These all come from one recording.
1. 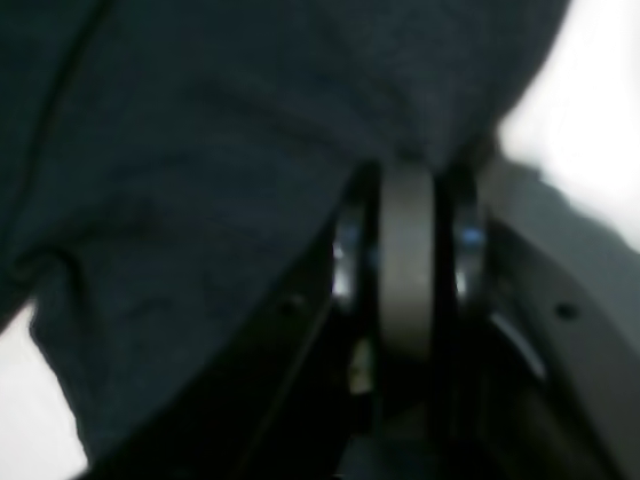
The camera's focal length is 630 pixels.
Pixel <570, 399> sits 64 millimeters from the camera.
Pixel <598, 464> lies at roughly 57 millimeters from the camera.
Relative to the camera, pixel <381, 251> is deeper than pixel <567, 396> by 28 millimeters.
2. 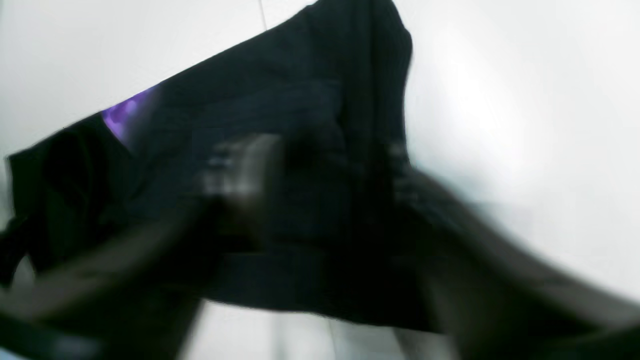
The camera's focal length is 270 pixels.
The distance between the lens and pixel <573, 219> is 149 millimeters.
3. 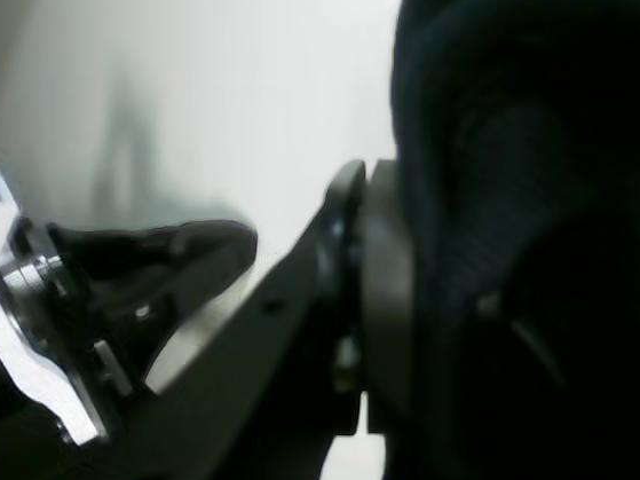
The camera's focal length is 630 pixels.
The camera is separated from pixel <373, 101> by 302 millimeters.
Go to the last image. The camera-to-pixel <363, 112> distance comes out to 307 millimeters.
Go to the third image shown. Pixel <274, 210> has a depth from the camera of 351 millimeters.
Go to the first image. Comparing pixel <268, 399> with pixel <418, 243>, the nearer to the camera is pixel <268, 399>.
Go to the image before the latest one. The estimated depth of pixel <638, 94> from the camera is 136 millimeters.
